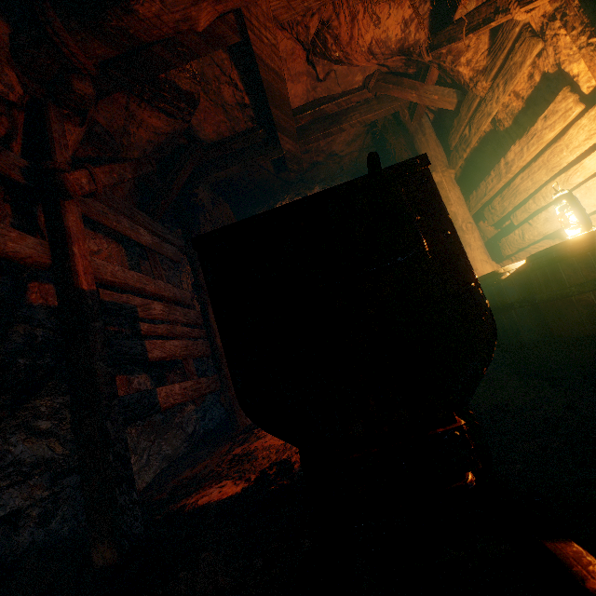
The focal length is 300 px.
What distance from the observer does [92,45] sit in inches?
92.7

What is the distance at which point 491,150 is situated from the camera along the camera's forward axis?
4102 mm

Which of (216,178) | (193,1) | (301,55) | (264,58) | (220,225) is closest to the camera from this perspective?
(193,1)

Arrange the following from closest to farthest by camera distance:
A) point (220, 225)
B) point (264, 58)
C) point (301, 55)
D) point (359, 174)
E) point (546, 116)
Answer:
1. point (546, 116)
2. point (264, 58)
3. point (301, 55)
4. point (220, 225)
5. point (359, 174)

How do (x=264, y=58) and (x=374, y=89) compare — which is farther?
(x=374, y=89)

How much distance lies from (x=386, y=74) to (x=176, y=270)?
4.45 metres

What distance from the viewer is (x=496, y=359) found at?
3.44 metres

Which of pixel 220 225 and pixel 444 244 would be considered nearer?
pixel 444 244

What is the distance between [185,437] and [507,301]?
4541 mm

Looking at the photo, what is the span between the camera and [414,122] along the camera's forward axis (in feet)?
15.7

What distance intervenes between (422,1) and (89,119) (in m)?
3.79

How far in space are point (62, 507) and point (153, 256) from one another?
2816 millimetres

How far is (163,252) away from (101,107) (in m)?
1.77

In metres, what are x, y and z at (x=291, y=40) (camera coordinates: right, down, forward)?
(-0.08, -3.08, 3.57)

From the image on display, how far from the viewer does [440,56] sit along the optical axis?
3.54 m

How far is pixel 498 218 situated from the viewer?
3957mm

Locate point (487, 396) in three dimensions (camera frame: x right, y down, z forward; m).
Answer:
(1.65, 0.86, 2.60)

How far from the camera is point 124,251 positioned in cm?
403

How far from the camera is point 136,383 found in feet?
13.0

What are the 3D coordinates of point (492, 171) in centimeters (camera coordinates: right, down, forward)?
(244, -159, 375)

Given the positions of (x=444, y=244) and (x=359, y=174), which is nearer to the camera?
(x=444, y=244)

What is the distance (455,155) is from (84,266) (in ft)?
16.0

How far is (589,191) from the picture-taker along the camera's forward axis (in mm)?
2637
